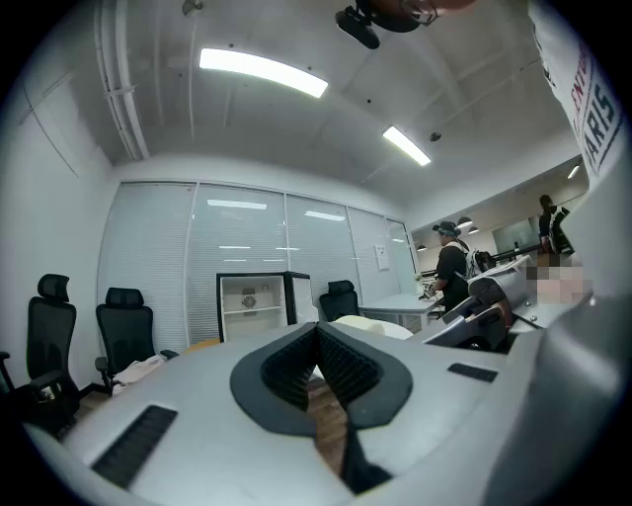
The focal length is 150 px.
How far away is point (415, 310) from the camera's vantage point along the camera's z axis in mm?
1231

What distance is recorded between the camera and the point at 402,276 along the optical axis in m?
2.819

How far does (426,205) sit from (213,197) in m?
4.247

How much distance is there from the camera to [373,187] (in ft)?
10.353

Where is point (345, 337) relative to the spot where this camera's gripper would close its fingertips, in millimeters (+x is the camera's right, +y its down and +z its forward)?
(10, -1, -27)

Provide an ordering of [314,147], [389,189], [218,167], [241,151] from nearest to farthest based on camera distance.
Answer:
[218,167] → [241,151] → [314,147] → [389,189]

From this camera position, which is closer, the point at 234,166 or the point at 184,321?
the point at 184,321

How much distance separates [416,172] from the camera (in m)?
2.878

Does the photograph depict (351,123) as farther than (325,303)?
Yes

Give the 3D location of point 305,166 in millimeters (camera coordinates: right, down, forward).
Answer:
(-173, -1399, 2246)

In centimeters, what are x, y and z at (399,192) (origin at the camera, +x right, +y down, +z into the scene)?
(224.6, -160.8, 356.4)

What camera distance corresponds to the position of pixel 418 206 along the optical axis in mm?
3296

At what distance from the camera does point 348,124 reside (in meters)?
2.021

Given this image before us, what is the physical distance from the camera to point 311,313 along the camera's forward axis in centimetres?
106.6

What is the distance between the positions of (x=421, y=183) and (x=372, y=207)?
1.762m

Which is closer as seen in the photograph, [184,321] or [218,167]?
[184,321]

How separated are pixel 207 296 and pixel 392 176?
4.072 meters

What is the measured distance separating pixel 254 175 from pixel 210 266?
1.256 m

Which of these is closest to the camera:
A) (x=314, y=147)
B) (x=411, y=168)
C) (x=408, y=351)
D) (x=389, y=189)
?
(x=408, y=351)

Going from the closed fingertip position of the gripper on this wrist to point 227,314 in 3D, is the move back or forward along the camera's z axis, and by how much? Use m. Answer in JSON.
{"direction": "forward", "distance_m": 0.726}

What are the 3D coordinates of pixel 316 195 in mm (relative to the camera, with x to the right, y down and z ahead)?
(4, -860, 2181)

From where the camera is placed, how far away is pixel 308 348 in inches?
3.71

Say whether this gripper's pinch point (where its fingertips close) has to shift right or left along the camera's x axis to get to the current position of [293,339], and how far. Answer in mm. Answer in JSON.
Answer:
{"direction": "left", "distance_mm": 22}

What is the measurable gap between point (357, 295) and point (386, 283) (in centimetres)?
78.1

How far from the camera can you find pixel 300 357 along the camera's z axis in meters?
0.086

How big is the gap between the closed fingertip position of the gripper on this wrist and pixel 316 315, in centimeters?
111.7

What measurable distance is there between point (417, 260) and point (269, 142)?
4.020 metres
